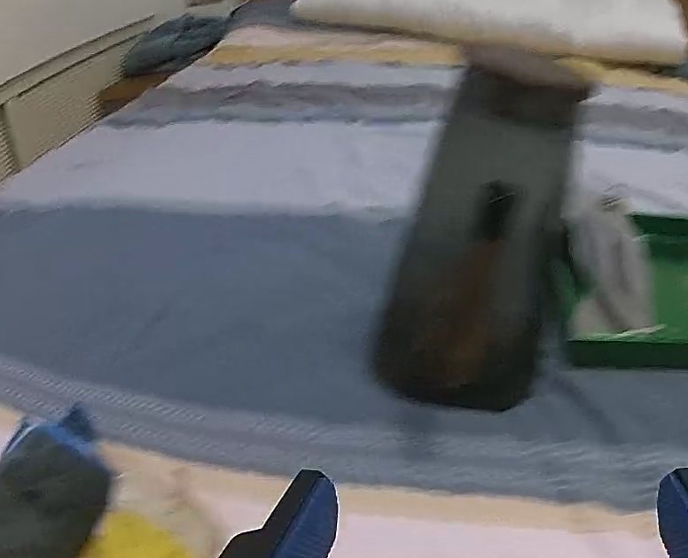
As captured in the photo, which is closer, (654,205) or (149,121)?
(654,205)

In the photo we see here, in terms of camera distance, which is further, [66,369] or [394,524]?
[66,369]

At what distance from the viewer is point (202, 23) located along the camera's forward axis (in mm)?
1904

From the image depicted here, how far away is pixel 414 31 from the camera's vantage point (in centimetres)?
140.5

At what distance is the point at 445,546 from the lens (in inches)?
12.99

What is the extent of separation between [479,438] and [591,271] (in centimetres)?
23.4

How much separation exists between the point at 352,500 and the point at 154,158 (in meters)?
0.770

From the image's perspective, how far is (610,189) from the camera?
0.717 metres

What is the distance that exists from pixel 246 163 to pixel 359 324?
1.474 feet

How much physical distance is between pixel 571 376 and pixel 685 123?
2.800 ft

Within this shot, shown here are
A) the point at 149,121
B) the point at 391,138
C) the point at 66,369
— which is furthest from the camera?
the point at 149,121

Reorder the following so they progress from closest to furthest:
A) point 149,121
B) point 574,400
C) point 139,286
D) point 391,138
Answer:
point 574,400 < point 139,286 < point 391,138 < point 149,121

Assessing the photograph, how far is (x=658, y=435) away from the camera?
37.1 cm

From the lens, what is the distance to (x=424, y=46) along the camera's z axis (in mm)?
1410

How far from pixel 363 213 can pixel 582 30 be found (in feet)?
3.231

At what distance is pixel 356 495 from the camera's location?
1.216ft

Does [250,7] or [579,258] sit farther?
[250,7]

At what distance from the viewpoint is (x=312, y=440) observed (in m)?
0.416

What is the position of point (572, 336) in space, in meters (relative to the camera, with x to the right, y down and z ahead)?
(0.195, 0.048, 0.442)

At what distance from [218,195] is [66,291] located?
0.263 meters

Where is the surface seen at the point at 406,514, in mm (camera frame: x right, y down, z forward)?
(38, 161, 354)

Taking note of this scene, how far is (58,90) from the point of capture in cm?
156.1

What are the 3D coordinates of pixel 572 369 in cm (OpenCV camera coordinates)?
(19.6, 7.8, 44.2)
